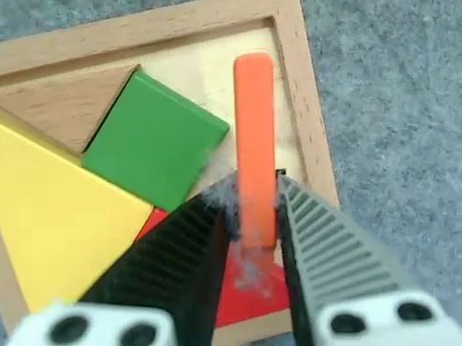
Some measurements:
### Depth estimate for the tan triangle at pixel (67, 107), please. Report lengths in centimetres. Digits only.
13.2

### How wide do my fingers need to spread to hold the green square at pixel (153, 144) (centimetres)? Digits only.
3.4

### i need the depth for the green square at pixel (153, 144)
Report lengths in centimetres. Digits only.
13.6

